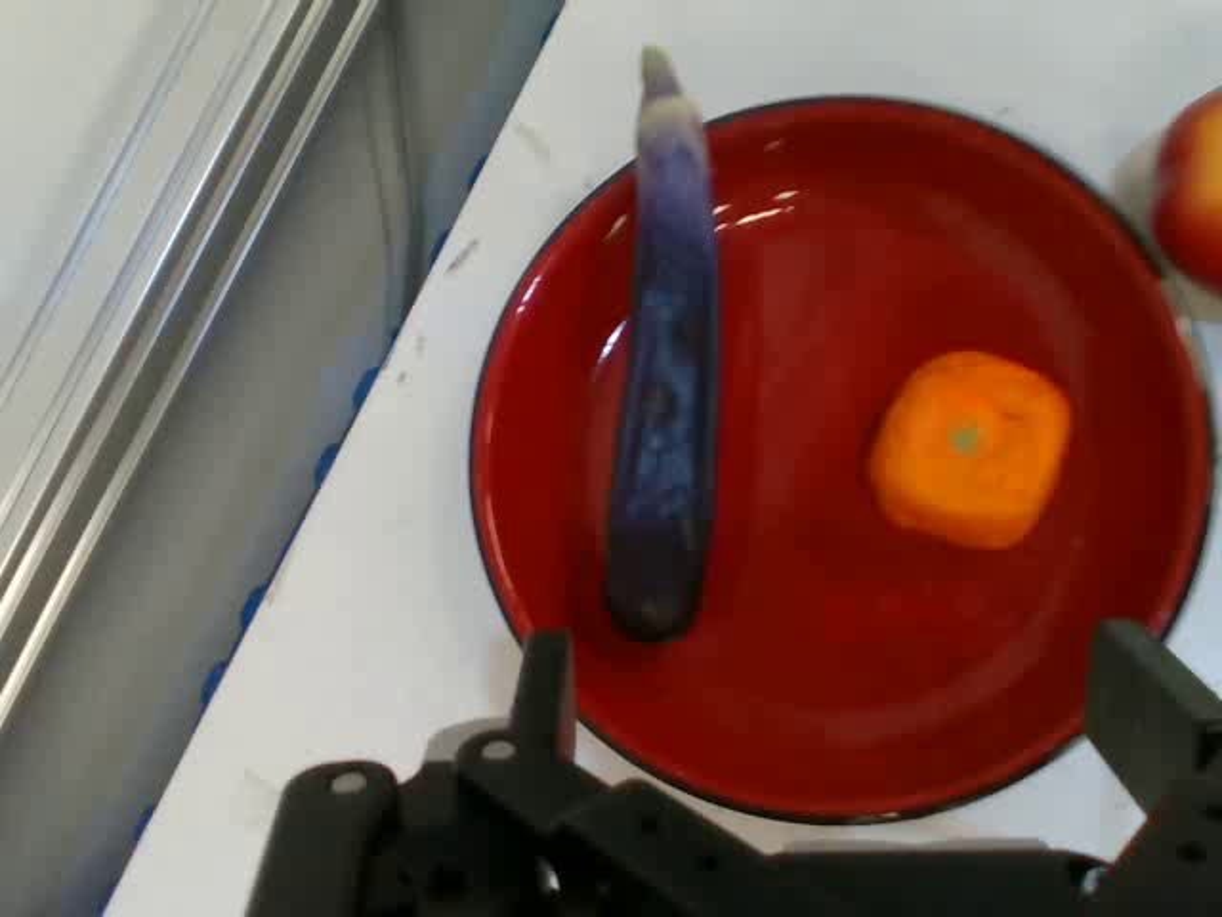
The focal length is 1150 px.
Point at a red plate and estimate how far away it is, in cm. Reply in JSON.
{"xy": [871, 669], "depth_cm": 39.5}
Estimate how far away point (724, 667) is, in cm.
40.9
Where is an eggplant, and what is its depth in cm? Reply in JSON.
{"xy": [663, 478], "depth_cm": 38.3}
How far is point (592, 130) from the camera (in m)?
0.460
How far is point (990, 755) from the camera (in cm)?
36.0
